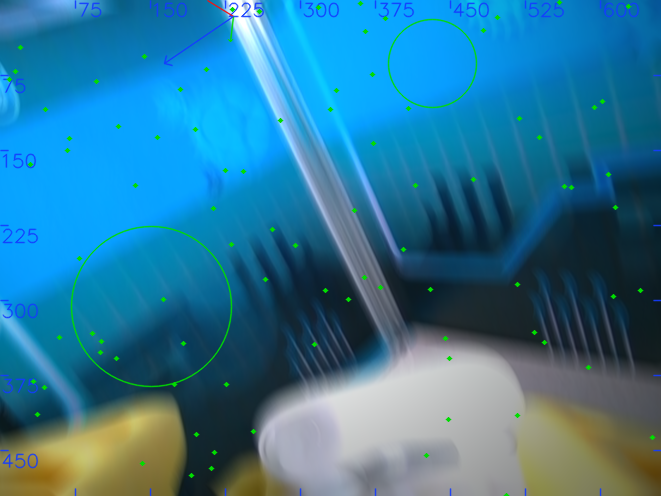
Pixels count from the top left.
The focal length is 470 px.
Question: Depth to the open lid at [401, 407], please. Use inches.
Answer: 4.0 inches

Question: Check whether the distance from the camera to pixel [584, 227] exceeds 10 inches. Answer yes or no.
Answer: Yes

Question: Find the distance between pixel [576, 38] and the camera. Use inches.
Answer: 18.1 inches

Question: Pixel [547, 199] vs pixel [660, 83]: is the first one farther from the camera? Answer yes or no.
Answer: Yes

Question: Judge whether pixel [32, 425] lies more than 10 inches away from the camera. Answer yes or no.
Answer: Yes

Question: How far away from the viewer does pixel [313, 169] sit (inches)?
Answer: 32.5 inches

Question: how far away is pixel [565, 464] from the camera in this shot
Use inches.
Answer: 2.9 inches

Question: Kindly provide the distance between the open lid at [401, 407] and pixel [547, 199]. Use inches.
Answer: 21.3 inches

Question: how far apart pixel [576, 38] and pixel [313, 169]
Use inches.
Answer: 18.3 inches

